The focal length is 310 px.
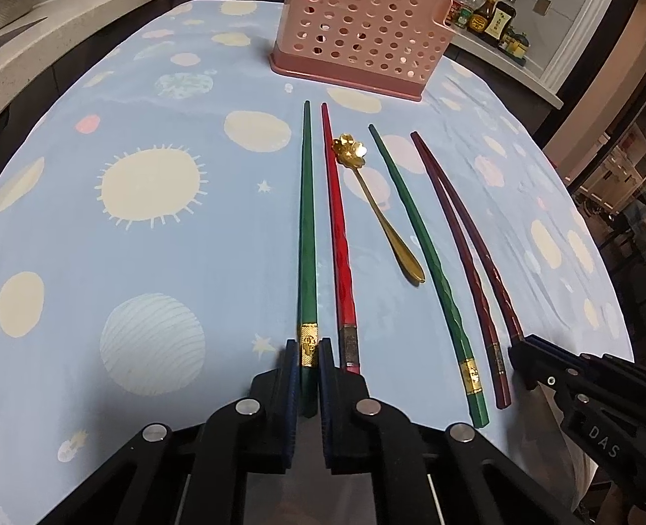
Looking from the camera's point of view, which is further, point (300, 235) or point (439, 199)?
point (439, 199)

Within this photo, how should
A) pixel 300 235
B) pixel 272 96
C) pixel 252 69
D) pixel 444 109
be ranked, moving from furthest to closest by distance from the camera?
pixel 444 109, pixel 252 69, pixel 272 96, pixel 300 235

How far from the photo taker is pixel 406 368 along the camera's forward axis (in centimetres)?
13.9

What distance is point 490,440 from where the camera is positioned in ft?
0.420

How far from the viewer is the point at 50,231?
11.7 cm

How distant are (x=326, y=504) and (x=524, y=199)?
329mm

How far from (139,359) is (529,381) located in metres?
0.215

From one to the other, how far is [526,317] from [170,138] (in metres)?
0.279

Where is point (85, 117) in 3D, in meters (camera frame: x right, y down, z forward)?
(-0.183, -0.115, 0.163)

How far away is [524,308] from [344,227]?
14.8 cm

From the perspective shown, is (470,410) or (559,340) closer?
(470,410)

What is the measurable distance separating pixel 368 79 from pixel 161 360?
32.1 cm

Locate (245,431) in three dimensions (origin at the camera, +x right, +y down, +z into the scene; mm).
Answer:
(-19, 43, 67)

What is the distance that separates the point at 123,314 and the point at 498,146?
41.9 cm

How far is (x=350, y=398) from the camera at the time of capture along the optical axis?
8.3cm

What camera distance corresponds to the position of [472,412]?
13.4 centimetres

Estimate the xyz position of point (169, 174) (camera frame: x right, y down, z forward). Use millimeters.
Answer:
(-91, -53, 160)

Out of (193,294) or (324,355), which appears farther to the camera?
(193,294)

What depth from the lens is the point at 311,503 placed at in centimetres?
9.5

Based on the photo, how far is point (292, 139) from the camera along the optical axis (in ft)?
0.674

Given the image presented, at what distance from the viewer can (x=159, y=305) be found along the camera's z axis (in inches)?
4.77

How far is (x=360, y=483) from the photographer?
104 millimetres

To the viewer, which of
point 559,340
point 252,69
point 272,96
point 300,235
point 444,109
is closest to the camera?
point 300,235
